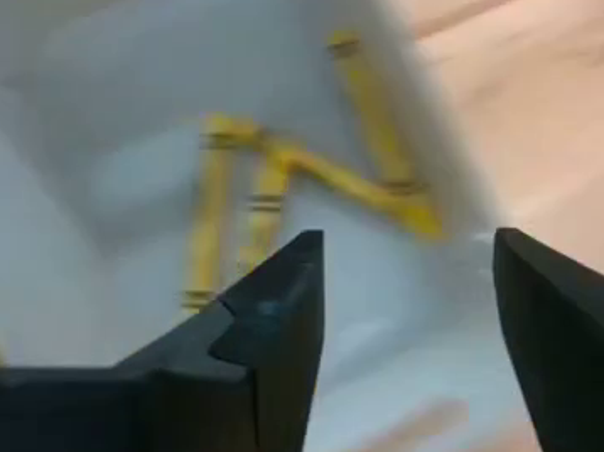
Q1. In this image, how far are the gripper's fingertips from the white bin at (x=22, y=75)?
(1) 168 mm
(2) 93 mm
A1. (1)

